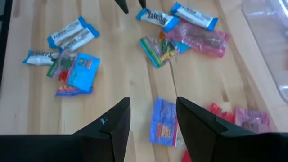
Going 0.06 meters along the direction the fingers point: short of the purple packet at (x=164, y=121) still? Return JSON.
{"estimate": true}

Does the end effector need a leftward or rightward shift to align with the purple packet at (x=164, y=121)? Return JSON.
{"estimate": "right"}

